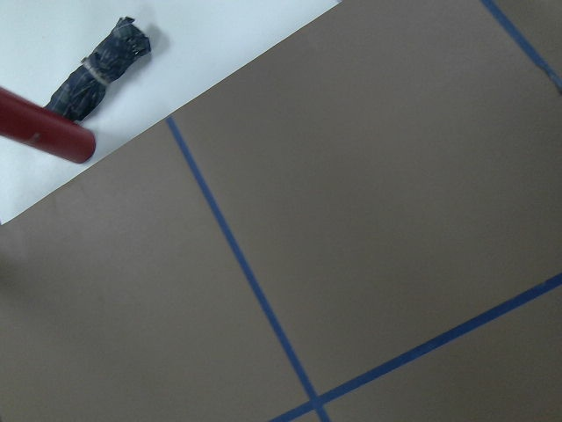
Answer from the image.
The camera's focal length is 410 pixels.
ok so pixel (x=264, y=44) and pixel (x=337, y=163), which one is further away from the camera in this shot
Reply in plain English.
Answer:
Measured from the camera, the farther of pixel (x=264, y=44) and pixel (x=337, y=163) is pixel (x=264, y=44).
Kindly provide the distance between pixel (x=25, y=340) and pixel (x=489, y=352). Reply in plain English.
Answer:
The estimated distance from pixel (x=489, y=352) to pixel (x=25, y=340) is 22.6 in.
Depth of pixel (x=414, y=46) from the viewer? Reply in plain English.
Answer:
The scene depth at pixel (x=414, y=46) is 18.8 in.
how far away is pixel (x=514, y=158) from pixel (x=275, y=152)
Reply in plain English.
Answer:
From pixel (x=275, y=152) to pixel (x=514, y=158) it is 10.4 in.
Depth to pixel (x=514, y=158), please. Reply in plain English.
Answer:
Pixel (x=514, y=158) appears at a camera distance of 17.0 in.
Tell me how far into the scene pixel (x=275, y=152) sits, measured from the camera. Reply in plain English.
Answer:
Pixel (x=275, y=152) has a depth from the camera of 19.7 in.
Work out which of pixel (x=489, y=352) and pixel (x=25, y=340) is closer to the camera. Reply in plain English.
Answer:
Of pixel (x=489, y=352) and pixel (x=25, y=340), the shallower in depth is pixel (x=489, y=352).
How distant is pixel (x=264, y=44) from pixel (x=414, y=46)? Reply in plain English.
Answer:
As the crow flies, pixel (x=414, y=46) to pixel (x=264, y=44) is 8.7 in.
